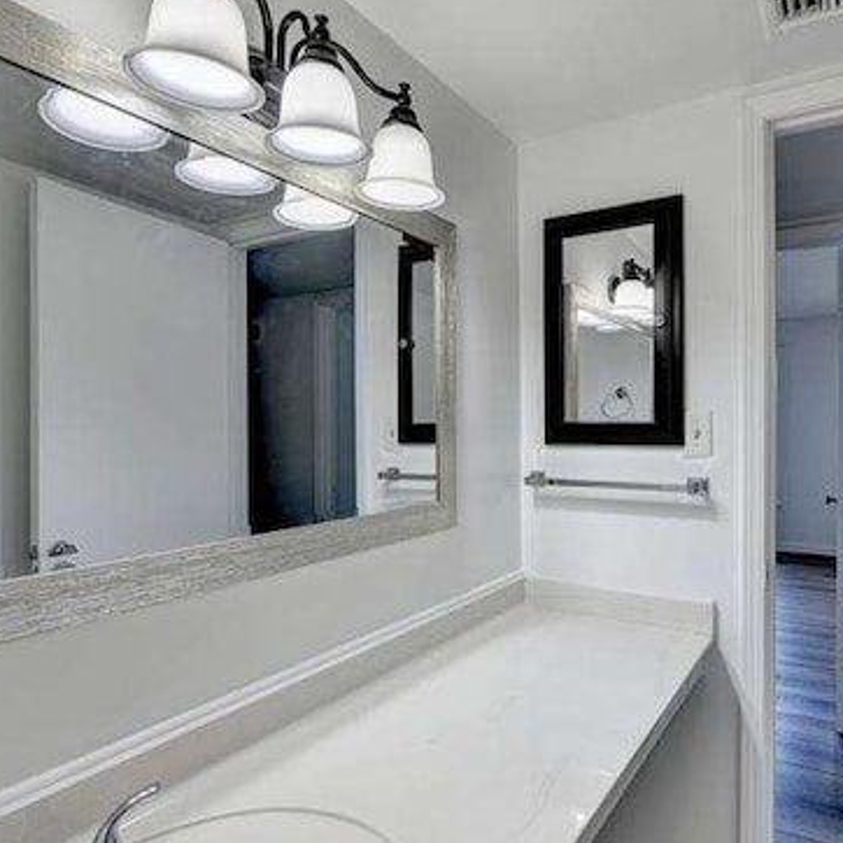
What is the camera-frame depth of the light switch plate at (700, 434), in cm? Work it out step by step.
Opposite edges: (706, 411), (705, 458)
Physical size across the view ≈ 12.2 cm
Size in pixels = sqrt((706 - 705)^2 + (458 - 411)^2) = 47 px
Focal length ≈ 660 px
Depth = focal length * physical size / size in pixels = 660 * 12.2 / 47 = 171.3 cm
